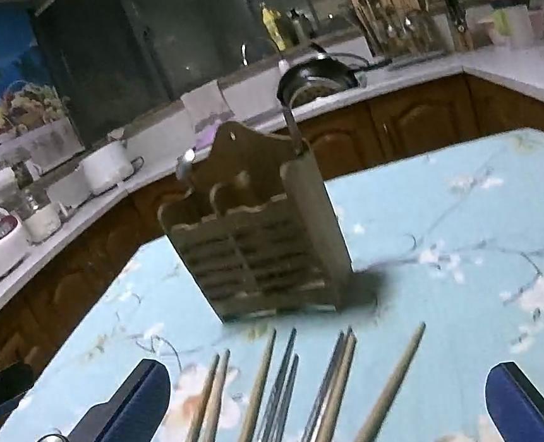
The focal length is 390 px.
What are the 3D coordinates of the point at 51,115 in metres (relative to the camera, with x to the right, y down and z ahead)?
(-1.275, -0.613, 1.912)

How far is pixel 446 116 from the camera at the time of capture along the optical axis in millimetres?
1139

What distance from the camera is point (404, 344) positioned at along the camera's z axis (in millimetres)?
251

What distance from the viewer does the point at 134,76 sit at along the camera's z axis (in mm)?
2102

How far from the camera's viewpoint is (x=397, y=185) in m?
0.50

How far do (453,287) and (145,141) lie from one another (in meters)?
2.03

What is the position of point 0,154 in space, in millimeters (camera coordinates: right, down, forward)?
(-1305, -338, 1505)

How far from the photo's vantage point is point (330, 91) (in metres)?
1.31

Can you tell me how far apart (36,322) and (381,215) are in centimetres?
104.8

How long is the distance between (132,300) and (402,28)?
4.677ft

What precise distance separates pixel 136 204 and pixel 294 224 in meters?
1.41

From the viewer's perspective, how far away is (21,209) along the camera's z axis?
128.9 cm

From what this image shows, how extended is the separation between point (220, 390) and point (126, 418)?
228 mm

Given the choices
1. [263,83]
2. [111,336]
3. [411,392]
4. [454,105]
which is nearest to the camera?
[411,392]

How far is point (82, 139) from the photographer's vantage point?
2.14 metres

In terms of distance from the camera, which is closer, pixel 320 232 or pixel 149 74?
pixel 320 232

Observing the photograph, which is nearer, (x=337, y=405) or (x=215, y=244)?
(x=337, y=405)

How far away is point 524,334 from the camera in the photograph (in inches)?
8.00

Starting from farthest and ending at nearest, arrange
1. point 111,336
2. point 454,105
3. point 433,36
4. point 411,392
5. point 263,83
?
1. point 263,83
2. point 433,36
3. point 454,105
4. point 111,336
5. point 411,392

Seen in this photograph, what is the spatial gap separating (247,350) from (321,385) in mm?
91

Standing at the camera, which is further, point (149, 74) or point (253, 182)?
point (149, 74)

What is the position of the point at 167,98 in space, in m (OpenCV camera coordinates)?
(-0.620, -0.718, 2.142)

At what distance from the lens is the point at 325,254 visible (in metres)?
0.32
